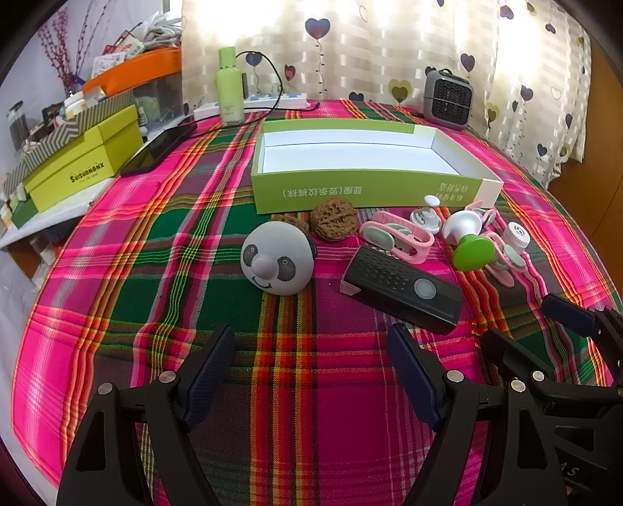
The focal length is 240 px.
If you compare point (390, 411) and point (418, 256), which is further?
point (418, 256)

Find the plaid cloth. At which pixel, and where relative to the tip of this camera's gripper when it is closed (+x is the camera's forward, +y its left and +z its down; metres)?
(312, 374), offset (-0.025, -0.001, 0.017)

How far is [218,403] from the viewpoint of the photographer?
0.10 meters

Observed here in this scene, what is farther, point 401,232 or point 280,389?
point 401,232

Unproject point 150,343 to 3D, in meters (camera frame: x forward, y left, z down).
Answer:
(0.112, 0.094, 0.046)

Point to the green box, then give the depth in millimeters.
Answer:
(366, 191), 175 millimeters

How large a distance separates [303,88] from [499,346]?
2.178ft

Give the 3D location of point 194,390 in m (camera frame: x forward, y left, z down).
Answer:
(0.065, 0.039, 0.042)

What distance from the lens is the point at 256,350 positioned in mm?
114

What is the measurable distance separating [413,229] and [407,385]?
0.11 m

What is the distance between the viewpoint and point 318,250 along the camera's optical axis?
15.8 centimetres

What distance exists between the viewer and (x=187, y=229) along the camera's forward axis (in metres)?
0.17

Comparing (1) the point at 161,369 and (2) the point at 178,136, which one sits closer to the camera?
(1) the point at 161,369

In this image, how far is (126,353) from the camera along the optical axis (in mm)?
106

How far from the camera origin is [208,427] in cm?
8.6

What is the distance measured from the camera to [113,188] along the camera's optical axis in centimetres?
24.1

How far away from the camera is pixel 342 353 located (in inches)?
4.47

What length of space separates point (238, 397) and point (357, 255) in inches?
3.71

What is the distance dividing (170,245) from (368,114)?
447 mm

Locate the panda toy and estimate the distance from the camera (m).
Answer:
(277, 259), 0.125 m
